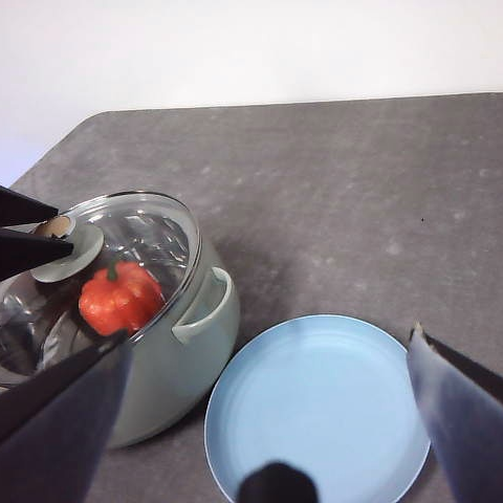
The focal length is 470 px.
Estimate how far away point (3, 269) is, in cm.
37.4
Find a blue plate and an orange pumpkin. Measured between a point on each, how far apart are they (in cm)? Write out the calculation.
Blue plate: at (314, 397), depth: about 43.9 cm
Orange pumpkin: at (123, 298), depth: about 46.6 cm
Difference in the image plane: about 20.7 cm
Depth difference = 46.6 - 43.9 = 2.7 cm
Total distance = sqrt(difference in the image plane^2 + depth difference^2) = sqrt(20.7^2 + 2.7^2) = 20.9 cm
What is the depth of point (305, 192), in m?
0.663
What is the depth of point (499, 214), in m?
0.535
